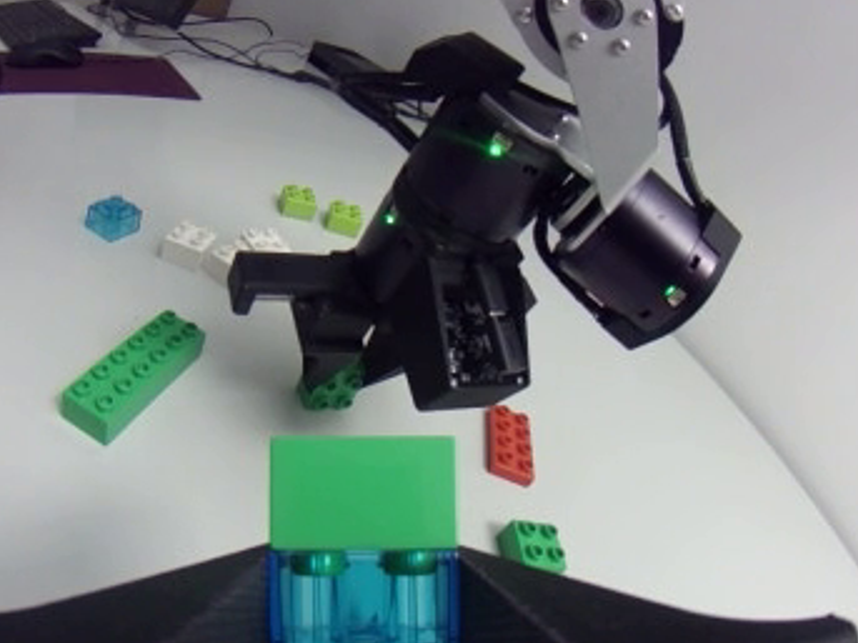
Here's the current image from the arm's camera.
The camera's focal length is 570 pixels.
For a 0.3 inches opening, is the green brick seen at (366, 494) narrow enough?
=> No
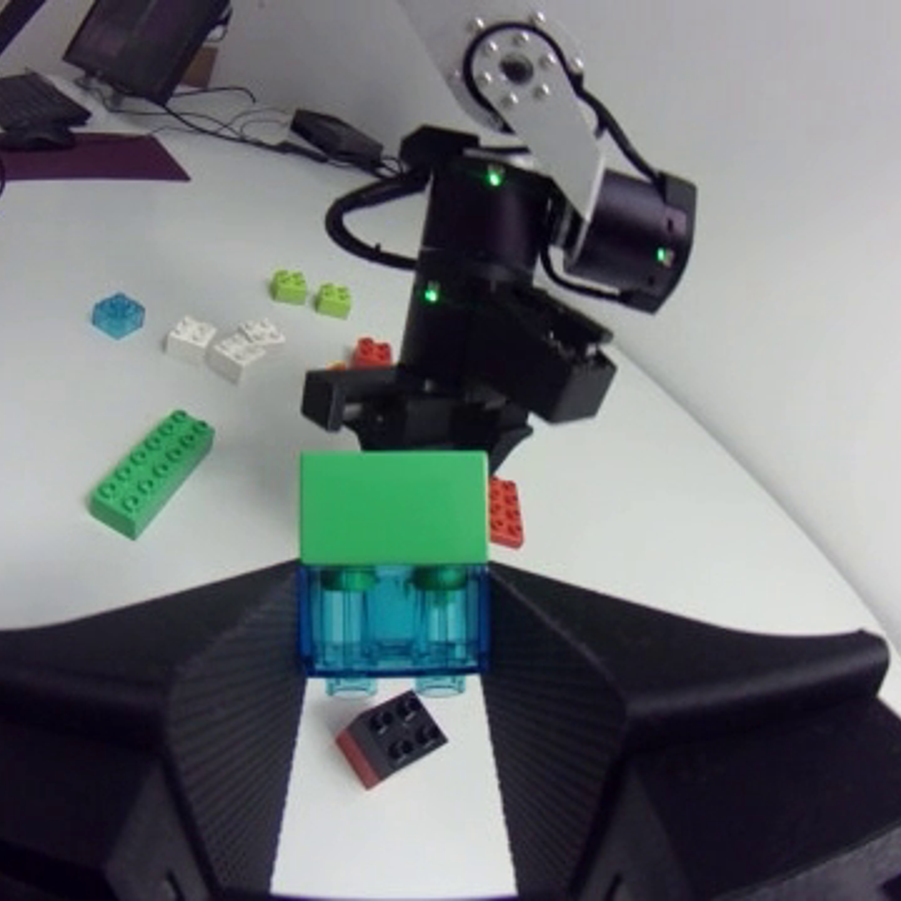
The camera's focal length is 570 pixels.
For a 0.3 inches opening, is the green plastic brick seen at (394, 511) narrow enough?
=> No
